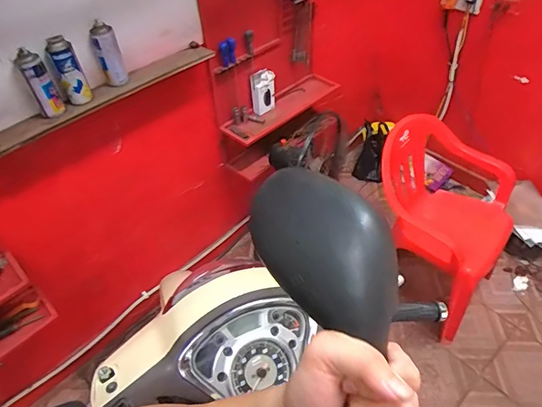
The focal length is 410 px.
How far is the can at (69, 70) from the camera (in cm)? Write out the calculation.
Edge pixels: (53, 36), (83, 104)
Physical span ≈ 19.8 cm
Span in the image = √((83 - 53)² + (104 - 36)²) = 74 px
Distance from the camera = focal length × physical span / span in the image = 410 × 19.8 / 74 = 109.7 cm
